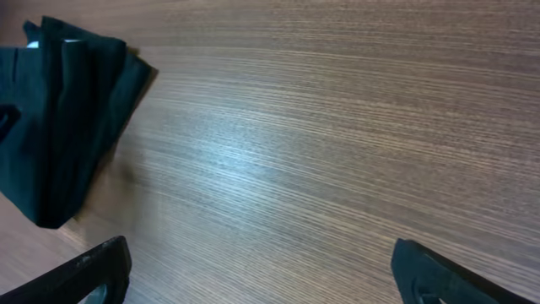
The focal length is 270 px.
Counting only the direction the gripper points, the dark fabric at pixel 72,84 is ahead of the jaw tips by 29.8 cm.
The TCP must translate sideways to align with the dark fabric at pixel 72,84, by 26.7 cm to the left.
